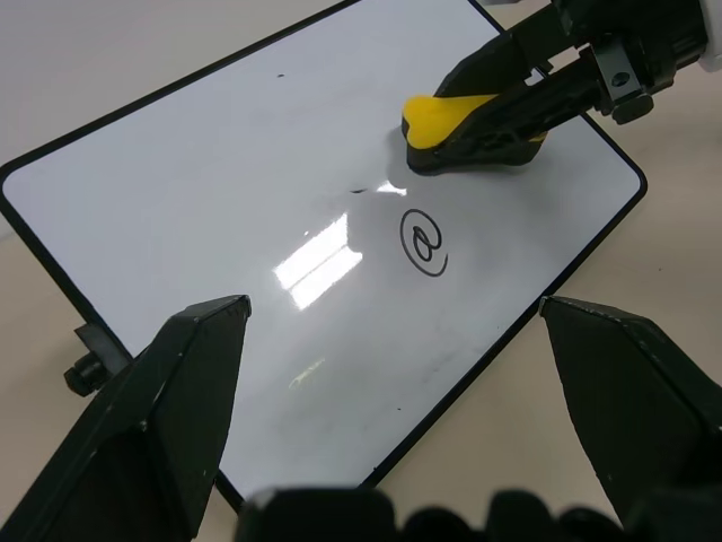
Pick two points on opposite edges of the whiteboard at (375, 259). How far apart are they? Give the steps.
Physical size ≈ 19.4 cm
Edges: (210, 69), (474, 373)
Size in pixels = √((474 − 210)² + (373 − 69)²) = 403 px
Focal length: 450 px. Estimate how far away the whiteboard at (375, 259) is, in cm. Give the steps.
Distance = focal length × physical size ÷ size in pixels = 450 × 19.4 ÷ 403 = 21.7 cm
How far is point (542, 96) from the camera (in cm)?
17.9
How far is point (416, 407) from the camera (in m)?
0.19
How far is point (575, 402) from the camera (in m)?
0.09
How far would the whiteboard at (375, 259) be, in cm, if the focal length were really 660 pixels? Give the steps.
Distance = focal length × physical size ÷ size in pixels = 660 × 19.4 ÷ 403 = 31.8 cm
